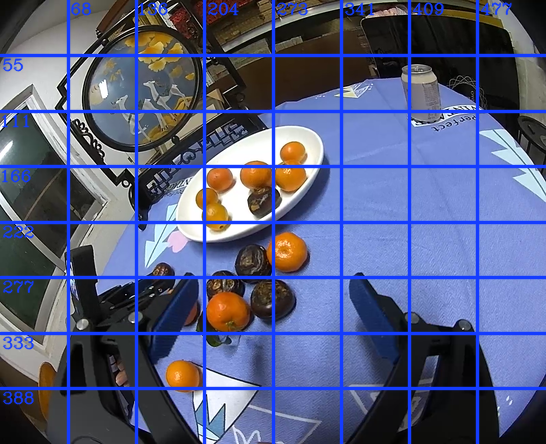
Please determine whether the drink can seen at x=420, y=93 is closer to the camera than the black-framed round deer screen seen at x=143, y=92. Yep
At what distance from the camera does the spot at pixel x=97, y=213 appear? 103.6 centimetres
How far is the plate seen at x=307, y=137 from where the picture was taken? 31.0 centimetres
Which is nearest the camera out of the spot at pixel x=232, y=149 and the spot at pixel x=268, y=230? The spot at pixel x=268, y=230
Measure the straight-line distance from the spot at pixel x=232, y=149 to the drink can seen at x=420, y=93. 36.4 centimetres
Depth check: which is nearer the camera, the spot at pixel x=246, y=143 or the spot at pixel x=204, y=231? The spot at pixel x=204, y=231
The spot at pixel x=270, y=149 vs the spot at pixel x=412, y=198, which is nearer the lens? The spot at pixel x=412, y=198
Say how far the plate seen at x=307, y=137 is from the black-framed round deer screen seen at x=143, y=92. 37.0 centimetres
